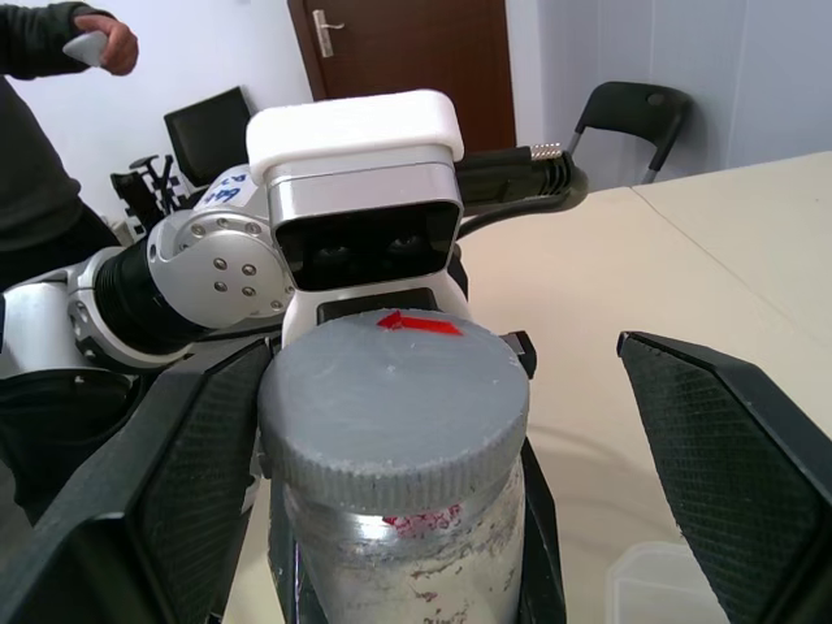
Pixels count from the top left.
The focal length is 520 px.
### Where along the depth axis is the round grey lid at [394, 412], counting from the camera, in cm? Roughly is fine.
About 8 cm

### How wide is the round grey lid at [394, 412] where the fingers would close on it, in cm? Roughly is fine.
About 4 cm

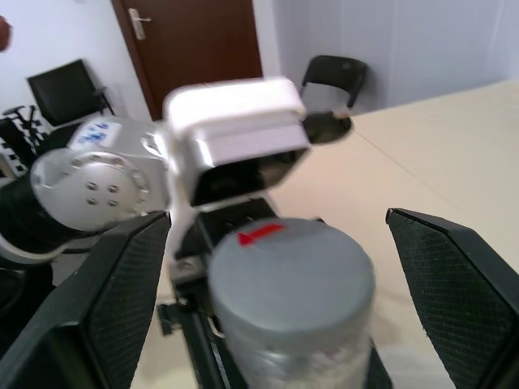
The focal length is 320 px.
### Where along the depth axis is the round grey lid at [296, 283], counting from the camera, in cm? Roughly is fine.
About 9 cm

